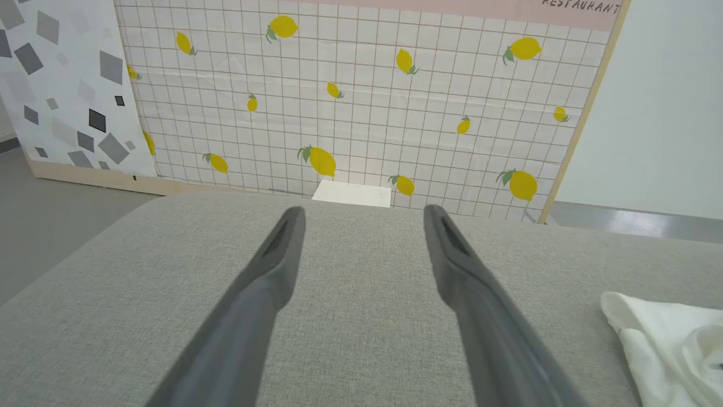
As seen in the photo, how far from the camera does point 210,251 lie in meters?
0.309

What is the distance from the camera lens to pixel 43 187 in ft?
3.533

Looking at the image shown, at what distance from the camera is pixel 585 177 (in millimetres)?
1060

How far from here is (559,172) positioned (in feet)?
2.856

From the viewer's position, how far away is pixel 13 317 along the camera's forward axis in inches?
8.76

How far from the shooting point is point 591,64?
0.730 meters

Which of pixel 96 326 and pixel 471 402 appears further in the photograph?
pixel 96 326

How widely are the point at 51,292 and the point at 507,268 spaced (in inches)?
16.66

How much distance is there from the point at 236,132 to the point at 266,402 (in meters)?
0.872

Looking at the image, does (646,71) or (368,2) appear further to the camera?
(646,71)

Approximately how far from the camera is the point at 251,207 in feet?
1.327

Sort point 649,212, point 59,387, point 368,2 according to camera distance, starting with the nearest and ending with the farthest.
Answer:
point 59,387
point 368,2
point 649,212

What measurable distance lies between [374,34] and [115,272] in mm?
727

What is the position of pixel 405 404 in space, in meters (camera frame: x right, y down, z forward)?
(0.027, 0.124, 0.191)

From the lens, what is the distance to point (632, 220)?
3.594ft

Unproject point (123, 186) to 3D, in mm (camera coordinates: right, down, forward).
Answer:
(-869, -63, 1072)

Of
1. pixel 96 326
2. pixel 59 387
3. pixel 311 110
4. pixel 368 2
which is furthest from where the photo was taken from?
pixel 311 110

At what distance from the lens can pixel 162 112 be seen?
0.909 m

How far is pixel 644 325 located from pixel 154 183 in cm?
126.8

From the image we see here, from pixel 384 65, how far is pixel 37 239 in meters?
1.134

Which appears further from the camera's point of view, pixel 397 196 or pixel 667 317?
pixel 397 196

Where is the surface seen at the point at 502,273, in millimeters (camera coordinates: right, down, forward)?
(140, 69, 309)

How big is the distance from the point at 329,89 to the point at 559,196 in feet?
2.954
